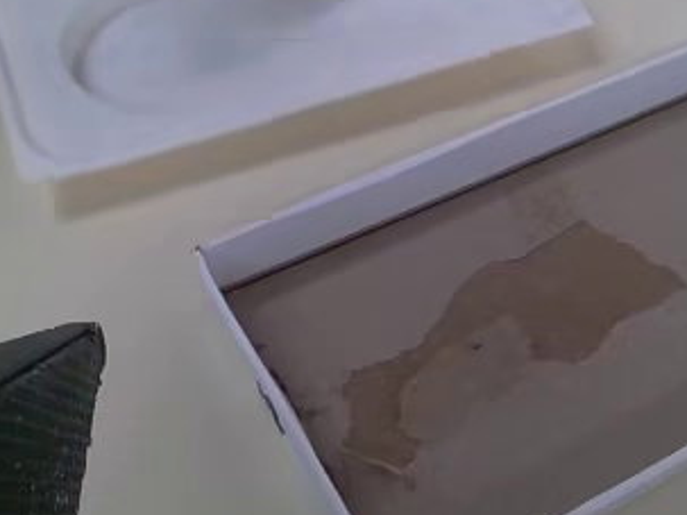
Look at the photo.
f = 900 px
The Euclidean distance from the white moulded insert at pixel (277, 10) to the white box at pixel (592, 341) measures 14.4 cm.
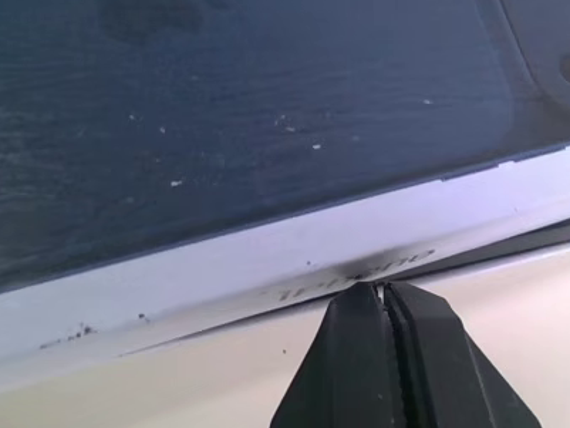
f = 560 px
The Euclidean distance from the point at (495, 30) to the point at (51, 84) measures 7.6 cm.
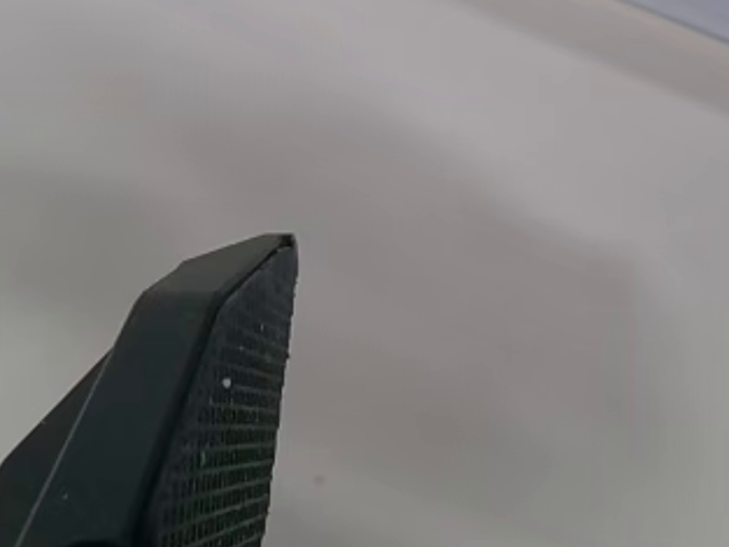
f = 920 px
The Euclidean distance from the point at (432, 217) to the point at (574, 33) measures 5.1 cm.
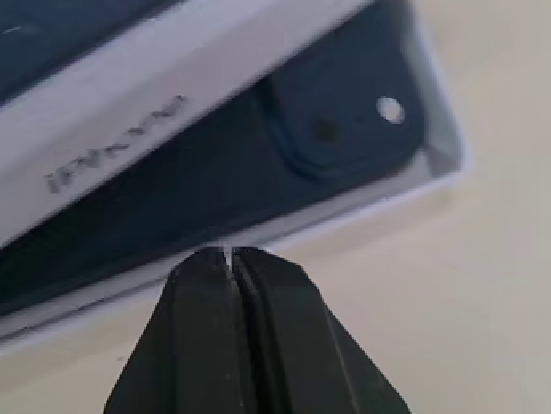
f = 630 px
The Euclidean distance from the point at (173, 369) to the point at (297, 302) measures 1.8 cm.
